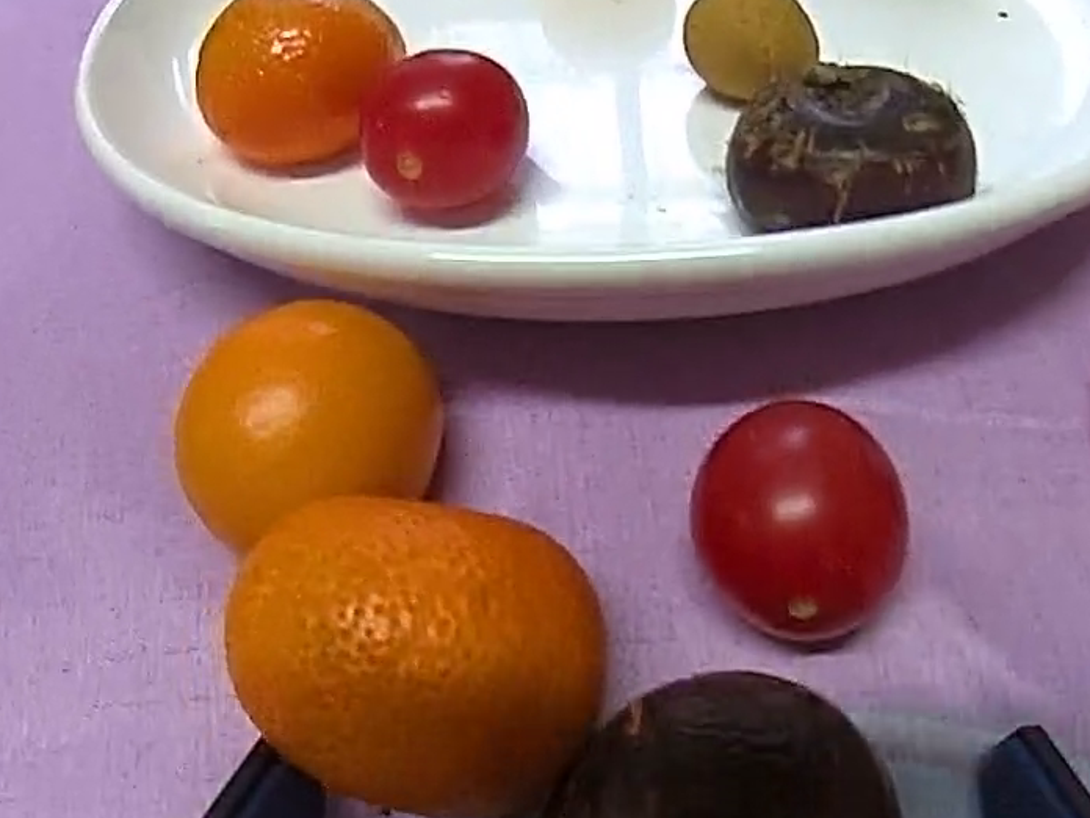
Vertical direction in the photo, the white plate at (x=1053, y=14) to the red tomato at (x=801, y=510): down.
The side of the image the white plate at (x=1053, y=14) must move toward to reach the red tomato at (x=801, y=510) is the left.
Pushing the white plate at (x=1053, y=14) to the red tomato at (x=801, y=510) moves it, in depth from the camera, closer
